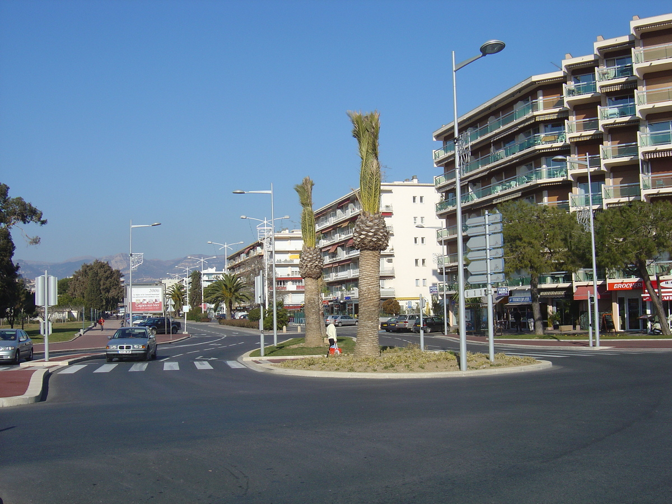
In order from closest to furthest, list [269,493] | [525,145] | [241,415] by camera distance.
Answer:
1. [269,493]
2. [241,415]
3. [525,145]

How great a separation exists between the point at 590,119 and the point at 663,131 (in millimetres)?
6723

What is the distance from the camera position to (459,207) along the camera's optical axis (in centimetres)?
1775

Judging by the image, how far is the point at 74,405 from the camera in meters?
12.4

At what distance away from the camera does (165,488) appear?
6203 mm

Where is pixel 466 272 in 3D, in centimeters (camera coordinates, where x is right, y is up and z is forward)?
(1362, -214, 6388)

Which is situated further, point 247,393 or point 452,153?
point 452,153

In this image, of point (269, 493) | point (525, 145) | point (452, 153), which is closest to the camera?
point (269, 493)

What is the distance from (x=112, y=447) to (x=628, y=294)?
45.4 metres

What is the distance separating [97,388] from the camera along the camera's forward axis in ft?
50.9

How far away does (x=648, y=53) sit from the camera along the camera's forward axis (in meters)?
44.0

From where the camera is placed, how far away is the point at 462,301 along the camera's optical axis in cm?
1791

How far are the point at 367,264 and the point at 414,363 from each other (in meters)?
3.99

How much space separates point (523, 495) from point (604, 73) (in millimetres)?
47448

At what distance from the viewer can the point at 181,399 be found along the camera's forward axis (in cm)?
1312

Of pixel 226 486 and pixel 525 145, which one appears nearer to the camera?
pixel 226 486

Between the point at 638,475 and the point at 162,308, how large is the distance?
2233 inches

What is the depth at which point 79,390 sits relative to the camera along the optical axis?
15234 mm

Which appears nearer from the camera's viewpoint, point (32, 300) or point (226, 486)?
point (226, 486)

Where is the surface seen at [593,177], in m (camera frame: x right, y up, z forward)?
(20.32, 5.85, 48.12)

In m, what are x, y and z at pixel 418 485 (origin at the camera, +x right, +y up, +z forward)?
(0.83, -2.34, 6.11)

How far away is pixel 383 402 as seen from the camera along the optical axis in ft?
38.3

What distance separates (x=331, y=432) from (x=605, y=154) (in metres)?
43.1
